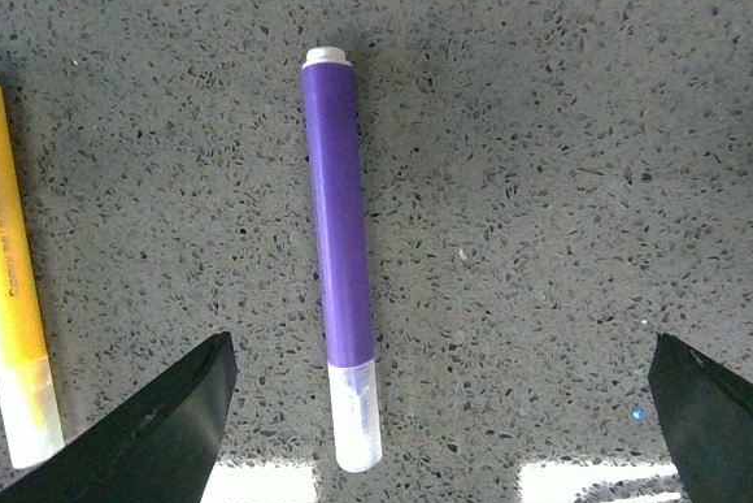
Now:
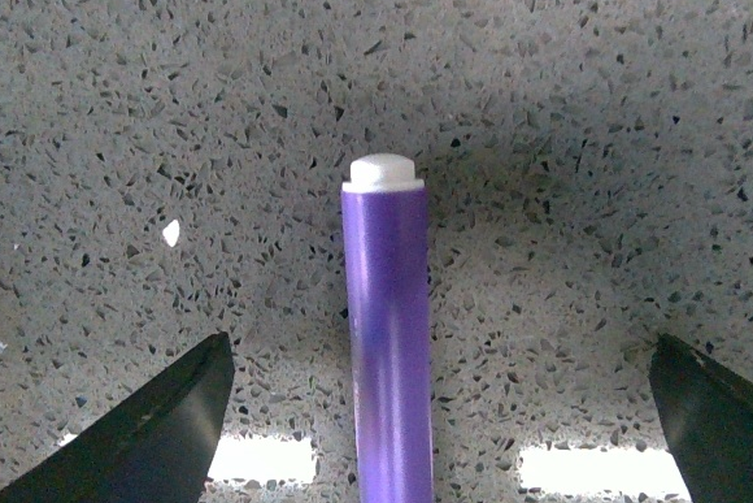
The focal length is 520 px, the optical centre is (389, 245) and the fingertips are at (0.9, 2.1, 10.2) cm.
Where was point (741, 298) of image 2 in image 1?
[556, 135]
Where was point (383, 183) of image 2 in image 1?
[326, 58]
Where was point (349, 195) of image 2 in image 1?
[305, 69]
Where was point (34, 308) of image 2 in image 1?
[105, 169]
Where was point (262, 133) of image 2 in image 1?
[253, 44]
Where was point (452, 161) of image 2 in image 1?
[370, 56]
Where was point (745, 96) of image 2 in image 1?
[543, 8]
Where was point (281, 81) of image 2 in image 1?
[264, 12]
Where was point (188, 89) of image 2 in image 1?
[207, 19]
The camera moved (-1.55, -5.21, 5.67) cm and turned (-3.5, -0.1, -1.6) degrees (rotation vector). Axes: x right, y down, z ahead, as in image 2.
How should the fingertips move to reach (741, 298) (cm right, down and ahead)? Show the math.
Match in image 1: (556, 135)
Lens distortion: small
Corrected for the turn = (556, 135) rotated by (3.5, 0.1, 1.6) degrees = (563, 106)
Shift in y = 106 − 298 = -192 px
Pixels from centre = 106 − 245 = -139 px
Depth = (focal length × move down − pixels from centre × move ahead) / shift = (520 × (-5.21) − (-139) × 5.67) / (-192) = (-2709.2 − (-788.13)) / (-192) = -1921.07 / (-192) = 10.0 cm
Right of the camera = (x − centre x) × depth / focal length = (741 − 389) × 10.0 / 520 = 6.8 cm
Down from the camera = (y − centre y) × depth / focal length = (298 − 245) × 10.0 / 520 = 1.0 cm
From the fingertips = (right, down, depth) − fingertips = (6.8, 1.0, 10.0) − (0.9, 2.1, 10.2) = (5.9, -1.1, -0.2) cm
Would closing now pinch that exact spot? no
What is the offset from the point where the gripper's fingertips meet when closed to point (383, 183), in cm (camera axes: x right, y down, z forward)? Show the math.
Match in image 1: (326, 58)
Lens distortion: small
Corrected for the turn = (326, 58) rotated by (3.5, 0.1, 1.6) degrees = (331, 20)
Shift in y = 20 − 183 = -163 px
Pixels from centre = 20 − 245 = -225 px
Depth = (focal length × move down − pixels from centre × move ahead) / shift = (520 × (-5.21) − (-225) × 5.67) / (-163) = (-2709.2 − (-1275.75)) / (-163) = -1433.45 / (-163) = 8.8 cm
Right of the camera = (x − centre x) × depth / focal length = (383 − 389) × 8.8 / 520 = -0.1 cm
Down from the camera = (y − centre y) × depth / focal length = (183 − 245) × 8.8 / 520 = -1.0 cm
From the fingertips = (right, down, depth) − fingertips = (-0.1, -1.0, 8.8) − (0.9, 2.1, 10.2) = (-1.0, -3.1, -1.4) cm
Would closing now pinch that exact spot? no
